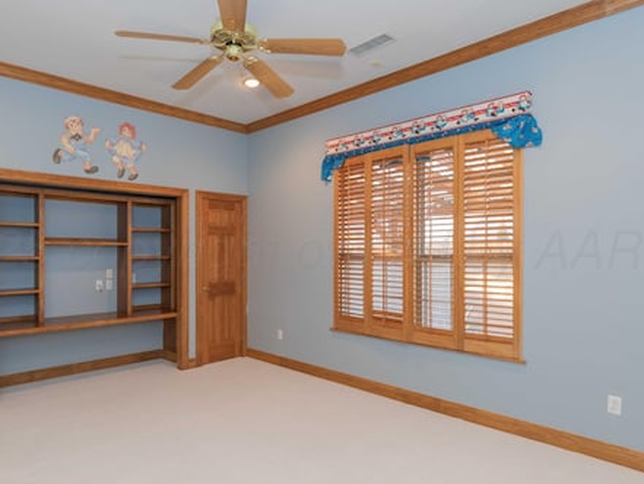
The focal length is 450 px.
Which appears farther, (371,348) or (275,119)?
(275,119)

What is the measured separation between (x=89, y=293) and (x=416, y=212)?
3.75 meters

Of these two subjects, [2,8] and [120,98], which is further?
[120,98]

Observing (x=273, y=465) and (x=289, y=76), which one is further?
(x=289, y=76)

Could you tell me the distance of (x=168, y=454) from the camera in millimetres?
2975

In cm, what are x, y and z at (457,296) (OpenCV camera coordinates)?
(111, 46, 391)

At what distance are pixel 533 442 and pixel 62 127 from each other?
16.1 feet

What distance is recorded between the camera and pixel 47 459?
2793 millimetres

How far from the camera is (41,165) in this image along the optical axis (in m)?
4.06

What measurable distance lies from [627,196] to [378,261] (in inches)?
77.5

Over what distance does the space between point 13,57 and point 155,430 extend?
3396mm

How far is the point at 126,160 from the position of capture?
469cm

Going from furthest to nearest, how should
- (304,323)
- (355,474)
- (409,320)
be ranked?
(304,323), (409,320), (355,474)

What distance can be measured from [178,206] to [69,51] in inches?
81.5

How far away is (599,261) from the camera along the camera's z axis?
3318 millimetres

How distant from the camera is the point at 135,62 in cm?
385

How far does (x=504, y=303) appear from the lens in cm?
370

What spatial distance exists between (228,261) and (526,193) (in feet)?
11.5

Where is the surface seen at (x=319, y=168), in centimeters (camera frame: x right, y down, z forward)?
(-6, -82, 510)

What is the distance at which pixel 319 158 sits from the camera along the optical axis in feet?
16.7

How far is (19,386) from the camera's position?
431cm

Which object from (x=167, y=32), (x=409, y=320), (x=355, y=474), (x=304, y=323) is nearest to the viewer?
(x=355, y=474)

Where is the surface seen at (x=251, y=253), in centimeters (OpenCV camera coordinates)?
(-94, 16, 583)
